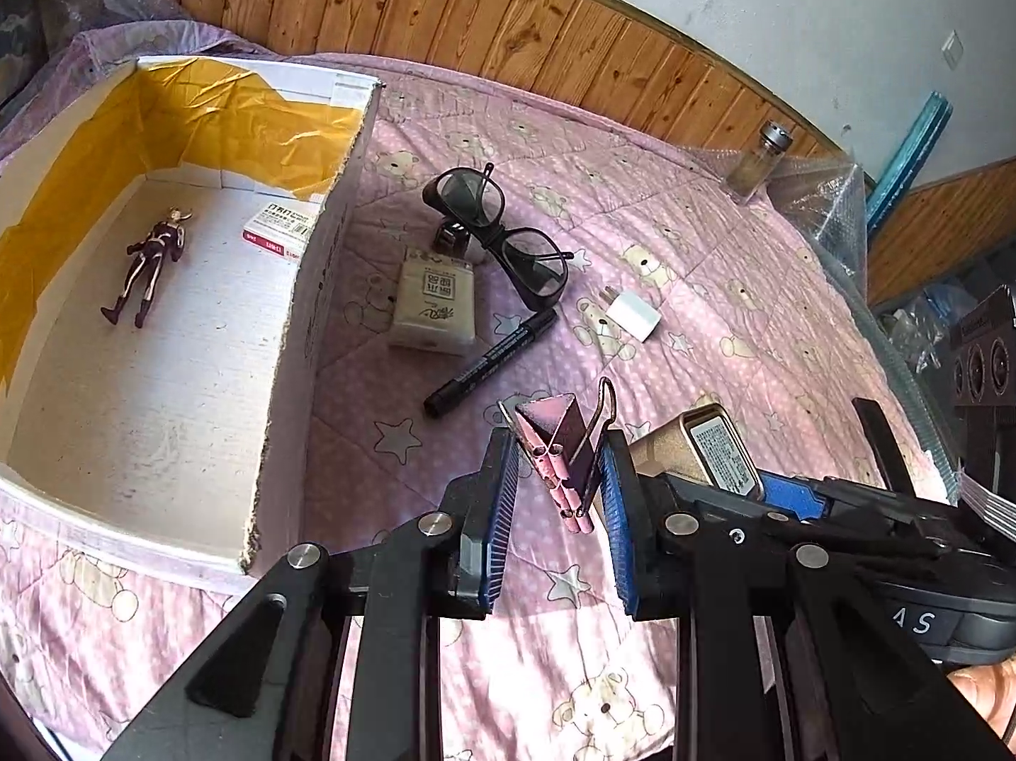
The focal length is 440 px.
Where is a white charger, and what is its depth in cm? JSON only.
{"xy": [625, 306], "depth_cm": 37.5}
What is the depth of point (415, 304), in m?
0.269
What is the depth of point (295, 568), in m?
0.061
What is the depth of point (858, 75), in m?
0.672
